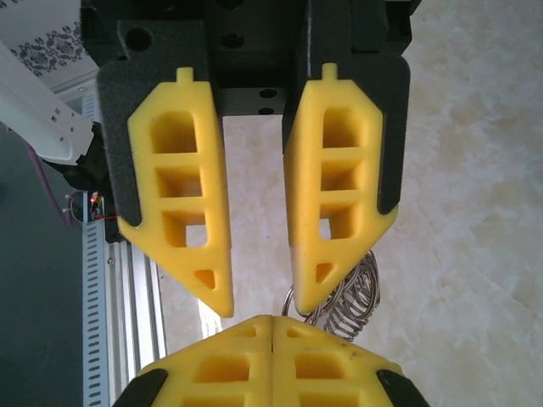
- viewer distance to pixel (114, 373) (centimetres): 46.0
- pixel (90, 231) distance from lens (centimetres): 55.4
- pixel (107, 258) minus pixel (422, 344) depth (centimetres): 14.1
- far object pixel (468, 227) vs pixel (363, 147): pixel (468, 227)
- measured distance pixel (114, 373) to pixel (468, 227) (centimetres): 51.8
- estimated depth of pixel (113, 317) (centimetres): 49.2
